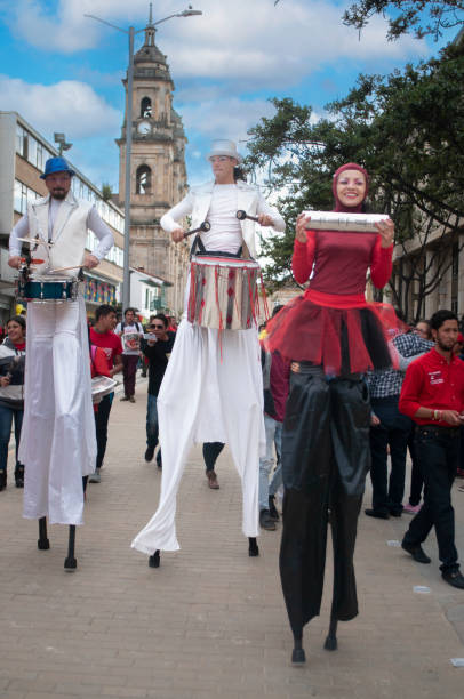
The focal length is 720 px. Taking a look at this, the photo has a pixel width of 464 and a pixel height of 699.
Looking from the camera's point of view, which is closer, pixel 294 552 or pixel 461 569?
pixel 294 552

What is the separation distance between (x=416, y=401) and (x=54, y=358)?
9.12ft

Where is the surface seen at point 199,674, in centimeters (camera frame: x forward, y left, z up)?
(355, 16, -161)

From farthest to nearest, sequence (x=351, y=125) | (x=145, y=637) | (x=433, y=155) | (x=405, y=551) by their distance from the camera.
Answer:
(x=351, y=125), (x=433, y=155), (x=405, y=551), (x=145, y=637)

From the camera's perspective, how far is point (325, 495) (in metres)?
3.87

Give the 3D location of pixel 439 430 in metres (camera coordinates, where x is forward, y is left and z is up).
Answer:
(5.45, -1.58, -0.61)

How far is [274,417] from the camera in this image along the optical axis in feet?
23.0

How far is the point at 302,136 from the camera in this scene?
18.2 m

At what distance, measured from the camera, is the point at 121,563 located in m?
5.23

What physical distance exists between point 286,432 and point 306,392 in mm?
249

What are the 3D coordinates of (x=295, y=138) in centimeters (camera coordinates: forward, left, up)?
(1841, -163, 541)

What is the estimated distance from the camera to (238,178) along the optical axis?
5480 millimetres

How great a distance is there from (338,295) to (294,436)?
2.64 feet

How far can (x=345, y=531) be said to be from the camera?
12.7 ft

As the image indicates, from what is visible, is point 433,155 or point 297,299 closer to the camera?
point 297,299

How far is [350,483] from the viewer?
150 inches

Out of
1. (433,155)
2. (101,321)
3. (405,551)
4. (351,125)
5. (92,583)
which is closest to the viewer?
(92,583)

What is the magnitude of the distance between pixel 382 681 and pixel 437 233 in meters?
23.8

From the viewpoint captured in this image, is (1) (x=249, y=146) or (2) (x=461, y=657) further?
(1) (x=249, y=146)

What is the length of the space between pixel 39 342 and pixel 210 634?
2488mm

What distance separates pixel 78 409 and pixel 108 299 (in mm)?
38532

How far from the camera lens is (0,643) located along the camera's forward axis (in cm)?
379

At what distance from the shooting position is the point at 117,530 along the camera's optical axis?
6.18 metres
